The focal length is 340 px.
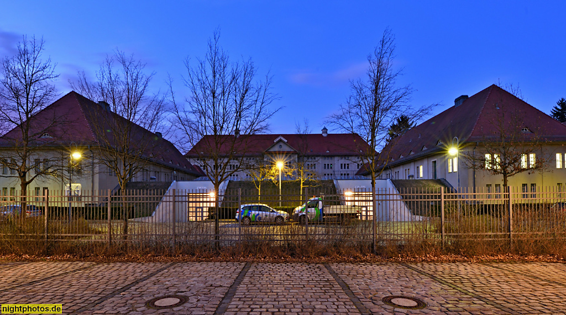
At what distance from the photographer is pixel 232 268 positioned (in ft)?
28.4

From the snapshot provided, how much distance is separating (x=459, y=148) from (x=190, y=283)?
28.3 metres

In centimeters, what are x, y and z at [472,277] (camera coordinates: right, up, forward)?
(437, -276, 773)

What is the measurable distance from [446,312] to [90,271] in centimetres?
807

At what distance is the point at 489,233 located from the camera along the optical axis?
1022cm

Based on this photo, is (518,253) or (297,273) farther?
(518,253)

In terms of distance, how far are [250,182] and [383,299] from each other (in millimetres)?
33412

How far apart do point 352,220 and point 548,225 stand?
6.05 meters

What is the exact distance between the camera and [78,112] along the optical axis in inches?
1336

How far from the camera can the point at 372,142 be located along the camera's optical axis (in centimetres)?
1463

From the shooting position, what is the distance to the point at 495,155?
26.5m

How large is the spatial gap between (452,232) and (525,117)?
87.9ft

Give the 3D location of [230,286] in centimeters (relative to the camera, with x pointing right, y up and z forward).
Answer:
(-110, -269, 700)

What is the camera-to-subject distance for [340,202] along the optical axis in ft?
33.4

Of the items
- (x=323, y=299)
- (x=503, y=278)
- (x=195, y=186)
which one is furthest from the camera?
(x=195, y=186)

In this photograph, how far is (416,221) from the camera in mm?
10500

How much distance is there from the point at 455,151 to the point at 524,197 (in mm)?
9009

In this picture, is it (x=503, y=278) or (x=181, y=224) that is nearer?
(x=503, y=278)

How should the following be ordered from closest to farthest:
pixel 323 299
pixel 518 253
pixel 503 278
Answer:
pixel 323 299, pixel 503 278, pixel 518 253

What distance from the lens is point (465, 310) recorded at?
5.56 metres

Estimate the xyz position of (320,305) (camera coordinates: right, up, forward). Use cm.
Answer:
(65, -257, 583)

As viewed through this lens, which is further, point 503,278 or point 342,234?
point 342,234

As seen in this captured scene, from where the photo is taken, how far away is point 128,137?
505 inches
